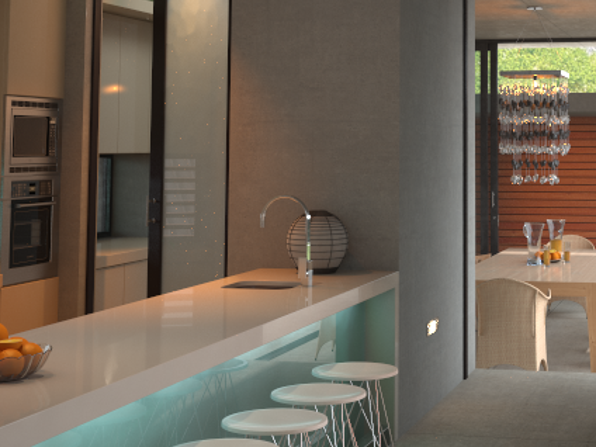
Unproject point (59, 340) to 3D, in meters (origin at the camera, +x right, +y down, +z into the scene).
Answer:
(-0.83, 0.40, 4.64)

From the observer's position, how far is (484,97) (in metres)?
15.7

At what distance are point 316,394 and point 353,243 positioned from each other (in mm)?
1989

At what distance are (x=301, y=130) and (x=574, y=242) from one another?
773cm

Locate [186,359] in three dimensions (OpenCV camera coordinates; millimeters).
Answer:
(-360, 437, 4295)

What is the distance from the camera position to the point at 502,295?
9.71 meters

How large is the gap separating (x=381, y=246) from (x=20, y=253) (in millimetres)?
1996

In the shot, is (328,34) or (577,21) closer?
(328,34)

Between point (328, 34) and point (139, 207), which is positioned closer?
point (328, 34)

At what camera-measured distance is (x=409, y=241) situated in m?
7.15

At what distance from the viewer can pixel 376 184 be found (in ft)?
22.8

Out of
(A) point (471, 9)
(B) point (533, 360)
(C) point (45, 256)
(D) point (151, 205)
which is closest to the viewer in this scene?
(C) point (45, 256)

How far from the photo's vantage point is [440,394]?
7974 millimetres

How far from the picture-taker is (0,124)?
699 cm

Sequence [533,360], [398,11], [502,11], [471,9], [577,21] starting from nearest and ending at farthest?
1. [398,11]
2. [471,9]
3. [533,360]
4. [502,11]
5. [577,21]

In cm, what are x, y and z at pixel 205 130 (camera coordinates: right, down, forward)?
(-55, -57, 763)

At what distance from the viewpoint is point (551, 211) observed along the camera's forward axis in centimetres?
1924

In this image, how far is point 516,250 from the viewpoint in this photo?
13.3 metres

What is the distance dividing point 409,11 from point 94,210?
2225 mm

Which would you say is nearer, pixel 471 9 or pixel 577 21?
pixel 471 9

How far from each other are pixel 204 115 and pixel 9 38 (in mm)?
1272

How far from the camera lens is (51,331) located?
4.88 metres

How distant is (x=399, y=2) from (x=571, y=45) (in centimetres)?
1026
